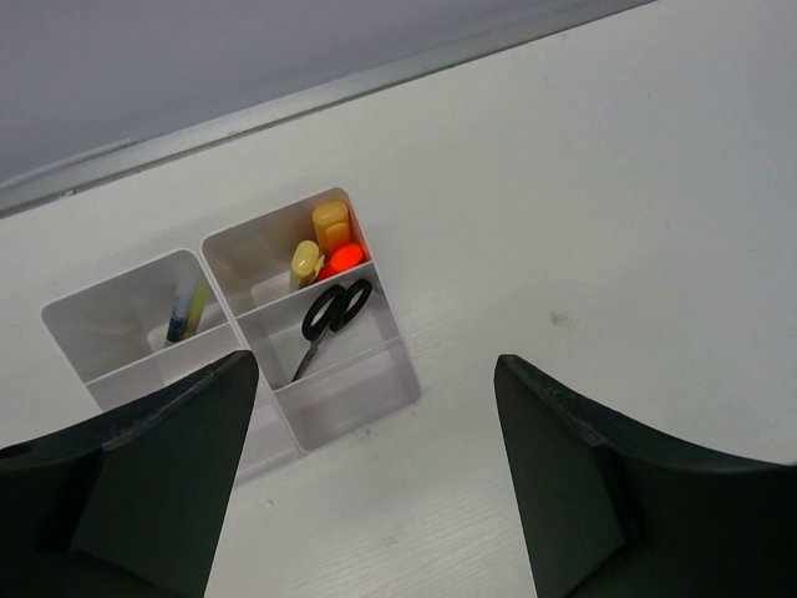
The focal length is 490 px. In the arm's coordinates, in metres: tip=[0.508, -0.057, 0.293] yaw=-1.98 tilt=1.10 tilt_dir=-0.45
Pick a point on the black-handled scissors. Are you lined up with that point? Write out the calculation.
Black-handled scissors: at (333, 310)
Where the gripper would land if lowered straight down: (362, 393)
Offset right in the image ≈ -0.022 m
Offset up in the image ≈ 0.054 m
Image right, in the arm's axes = (cos(yaw), sin(yaw)) = (cos(-1.98), sin(-1.98)) = (-0.398, -0.917)
Image up, in the arm's axes = (-sin(yaw), cos(yaw)) = (0.917, -0.398)
Move = offset right · image right + offset up · image up = -0.022 · (-0.398, -0.917) + 0.054 · (0.917, -0.398) = (0.058, -0.001) m
New position = tip + move = (0.508, -0.057) + (0.058, -0.001) = (0.566, -0.058) m
Length of the move = √(0.058² + (-0.001)²) = 0.058 m
Lined up (within 0.02 m)? 0.058 ≥ 0.02, so no
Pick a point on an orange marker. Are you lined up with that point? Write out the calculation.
Orange marker: at (350, 256)
Where the gripper would land if lowered straight down: (362, 393)
Offset right in the image ≈ -0.011 m
Offset up in the image ≈ 0.083 m
Image right, in the arm's axes = (cos(yaw), sin(yaw)) = (cos(-1.98), sin(-1.98)) = (-0.398, -0.917)
Image up, in the arm's axes = (-sin(yaw), cos(yaw)) = (0.917, -0.398)
Move = offset right · image right + offset up · image up = -0.011 · (-0.398, -0.917) + 0.083 · (0.917, -0.398) = (0.080, -0.023) m
New position = tip + move = (0.508, -0.057) + (0.080, -0.023) = (0.588, -0.080) m
Length of the move = √(0.080² + (-0.023)²) = 0.083 m
Lined up (within 0.02 m)? 0.083 ≥ 0.02, so no
